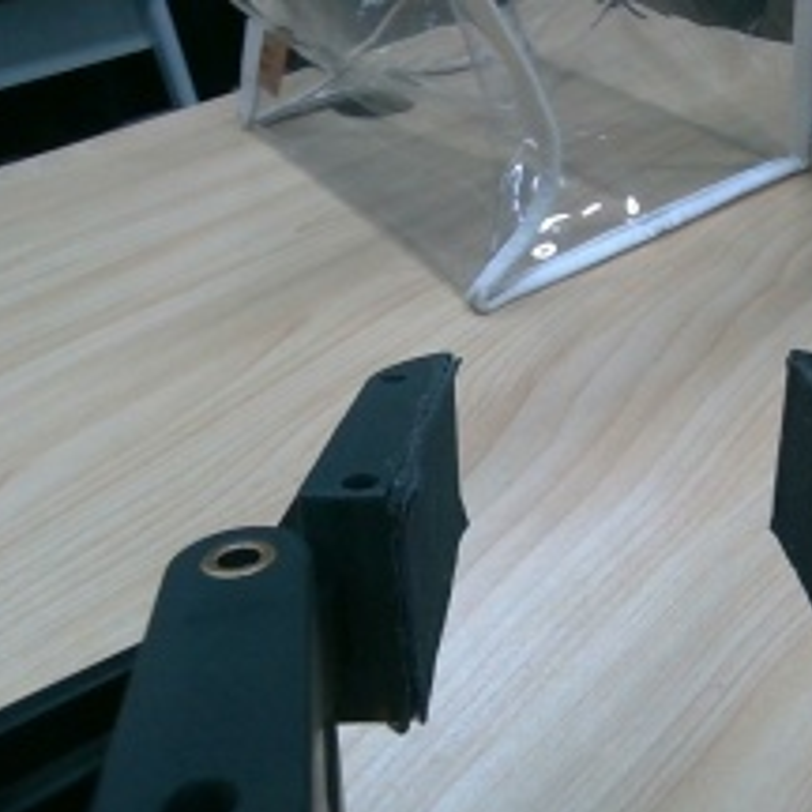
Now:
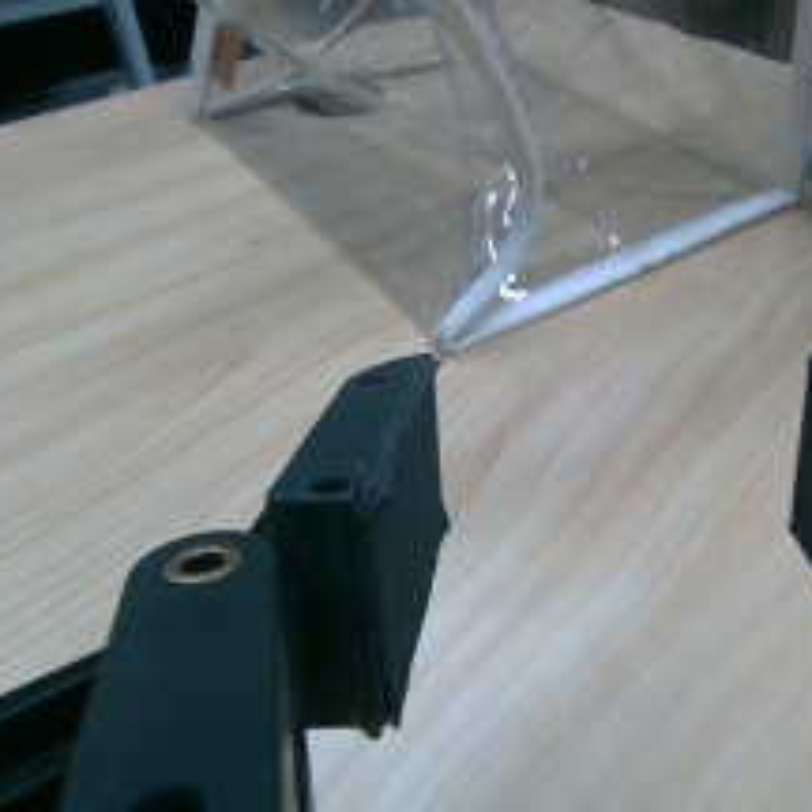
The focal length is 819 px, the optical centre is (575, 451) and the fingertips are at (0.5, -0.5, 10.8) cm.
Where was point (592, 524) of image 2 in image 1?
[615, 447]
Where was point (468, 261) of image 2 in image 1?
[498, 230]
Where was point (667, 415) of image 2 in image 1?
[684, 354]
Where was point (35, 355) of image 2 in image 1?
[118, 329]
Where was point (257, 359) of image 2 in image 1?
[310, 324]
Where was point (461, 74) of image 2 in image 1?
[488, 69]
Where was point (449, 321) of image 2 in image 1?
[481, 282]
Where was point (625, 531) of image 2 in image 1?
[647, 451]
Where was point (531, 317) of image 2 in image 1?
[558, 277]
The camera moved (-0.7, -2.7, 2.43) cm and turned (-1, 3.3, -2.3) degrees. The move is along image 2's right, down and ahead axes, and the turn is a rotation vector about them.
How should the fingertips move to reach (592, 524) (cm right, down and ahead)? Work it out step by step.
Match in image 1: (615, 447)
Lens distortion: small
With the camera's turn undone = (615, 447) rotated by (1, -3.3, 2.3) degrees = (568, 433)
Disparity in y = 433 - 524 = -91 px
Pixels from centre = 433 - 451 = -18 px
Depth = (focal length * move down - pixels from centre * move ahead) / disparity = (819 * (-2.7) - (-18) * 2.43) / (-91) = (-2211.3 - (-43.74)) / (-91) = -2167.56 / (-91) = 23.8 cm
Right of the camera = (x - centre x) * depth / focal length = (592 - 575) * 23.8 / 819 = 0.5 cm
Down from the camera = (y - centre y) * depth / focal length = (524 - 451) * 23.8 / 819 = 2.1 cm
From the fingertips = (right, down, depth) - fingertips = (0.5, 2.1, 23.8) - (0.5, -0.5, 10.8) = (0.0, 2.6, 13.0) cm
Between the fingers? no
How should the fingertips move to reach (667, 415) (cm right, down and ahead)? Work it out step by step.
Match in image 1: (684, 354)
Lens distortion: small
With the camera's turn undone = (684, 354) rotated by (1, -3.3, 2.3) degrees = (641, 344)
Disparity in y = 344 - 415 = -71 px
Pixels from centre = 344 - 451 = -107 px
Depth = (focal length * move down - pixels from centre * move ahead) / disparity = (819 * (-2.7) - (-107) * 2.43) / (-71) = (-2211.3 - (-260.01)) / (-71) = -1951.29 / (-71) = 27.5 cm
Right of the camera = (x - centre x) * depth / focal length = (667 - 575) * 27.5 / 819 = 3.1 cm
Down from the camera = (y - centre y) * depth / focal length = (415 - 451) * 27.5 / 819 = -1.2 cm
From the fingertips = (right, down, depth) - fingertips = (3.1, -1.2, 27.5) - (0.5, -0.5, 10.8) = (2.6, -0.7, 16.7) cm
Between the fingers? no
